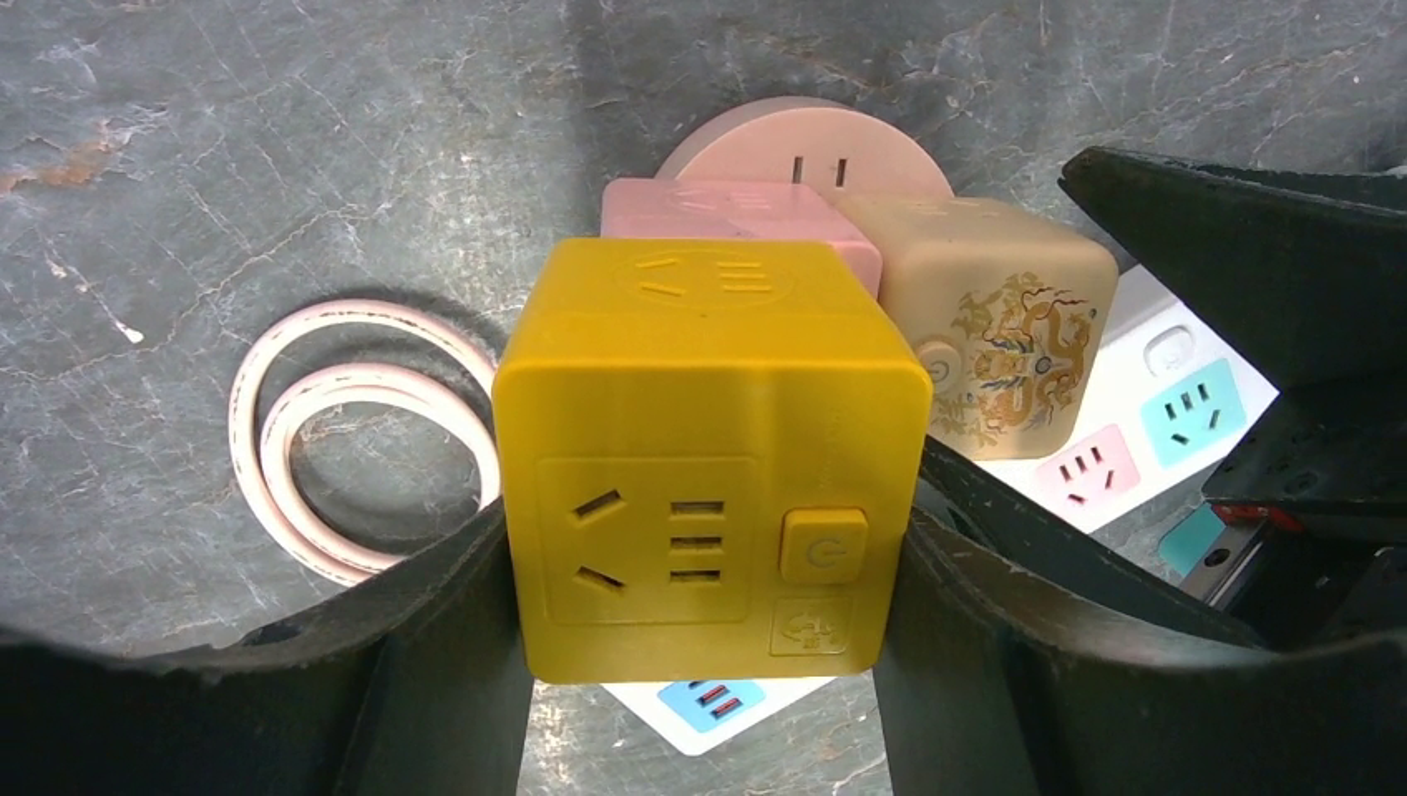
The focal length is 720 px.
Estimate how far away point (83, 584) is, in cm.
26.1
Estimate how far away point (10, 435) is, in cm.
23.2
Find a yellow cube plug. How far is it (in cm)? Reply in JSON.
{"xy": [715, 388], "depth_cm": 9.4}
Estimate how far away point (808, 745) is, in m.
0.36
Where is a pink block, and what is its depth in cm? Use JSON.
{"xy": [652, 208], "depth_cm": 17.4}
